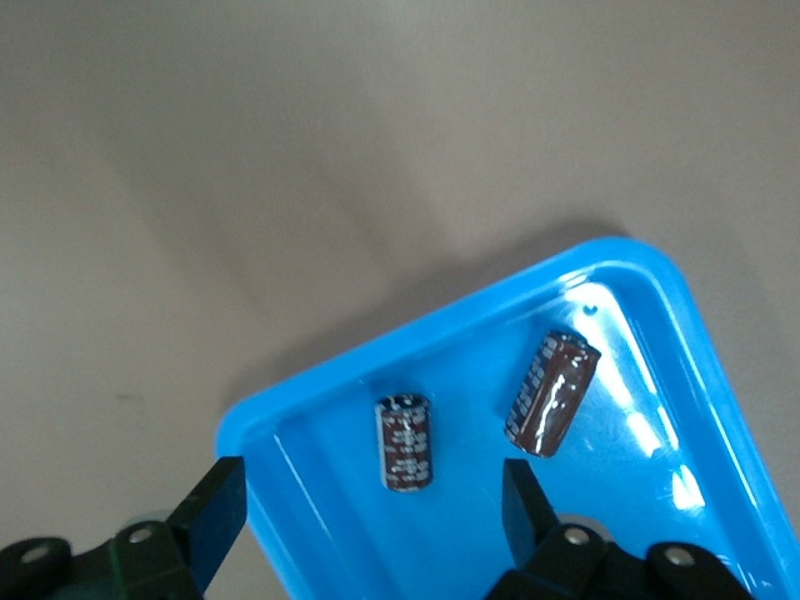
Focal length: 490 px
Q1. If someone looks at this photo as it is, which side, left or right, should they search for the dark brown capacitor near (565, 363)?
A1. right

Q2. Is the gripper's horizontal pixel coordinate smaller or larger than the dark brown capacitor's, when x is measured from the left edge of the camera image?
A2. smaller

